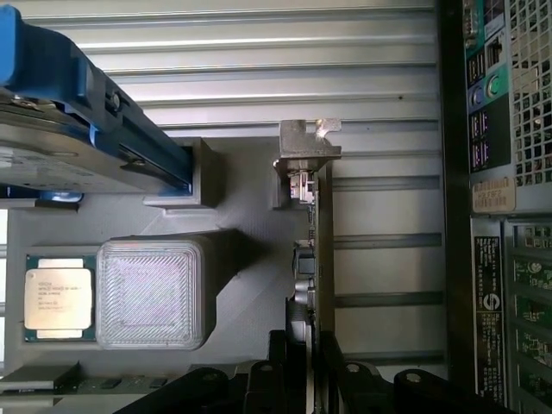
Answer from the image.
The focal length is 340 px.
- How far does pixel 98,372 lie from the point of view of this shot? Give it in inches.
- Maybe 8.7 in.
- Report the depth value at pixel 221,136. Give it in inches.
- Pixel 221,136 sits about 9.3 in away.
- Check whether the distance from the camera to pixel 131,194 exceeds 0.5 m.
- no
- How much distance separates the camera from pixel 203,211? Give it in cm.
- Roughly 22.7 cm.
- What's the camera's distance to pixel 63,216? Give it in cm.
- Depth: 22.6 cm.
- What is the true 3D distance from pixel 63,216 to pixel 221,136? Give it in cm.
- About 11.9 cm apart.
